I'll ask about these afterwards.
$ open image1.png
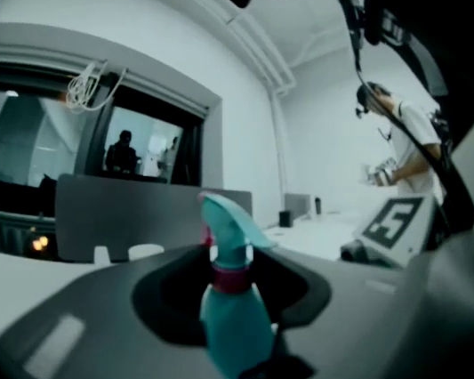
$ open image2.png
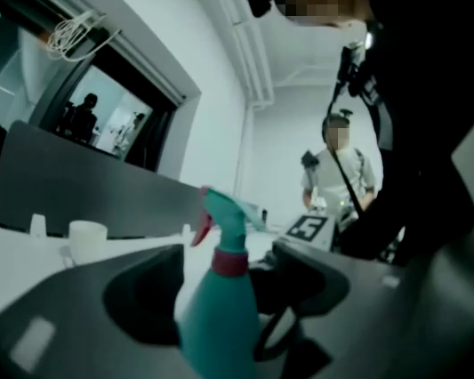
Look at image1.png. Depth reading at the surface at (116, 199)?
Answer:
The surface at (116, 199) sits about 29.5 centimetres away.
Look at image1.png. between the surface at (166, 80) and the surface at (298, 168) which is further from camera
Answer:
the surface at (298, 168)
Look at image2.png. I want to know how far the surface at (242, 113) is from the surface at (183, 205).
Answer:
I'd say 184.8 centimetres.
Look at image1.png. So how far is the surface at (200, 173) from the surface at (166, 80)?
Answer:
It comes to 72.5 centimetres.
